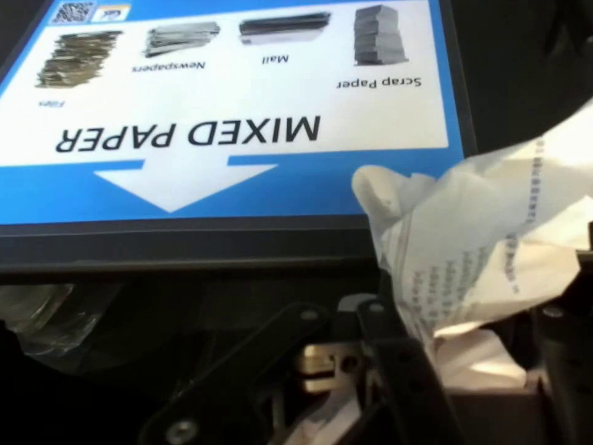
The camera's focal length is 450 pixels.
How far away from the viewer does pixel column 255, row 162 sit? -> 22.5 cm
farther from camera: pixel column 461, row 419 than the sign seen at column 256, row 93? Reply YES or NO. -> NO
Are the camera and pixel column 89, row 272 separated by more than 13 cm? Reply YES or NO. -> YES
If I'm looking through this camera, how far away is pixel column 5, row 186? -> 24.3 cm
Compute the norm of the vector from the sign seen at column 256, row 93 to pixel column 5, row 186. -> 13.7 cm
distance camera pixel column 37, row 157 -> 25.1 cm
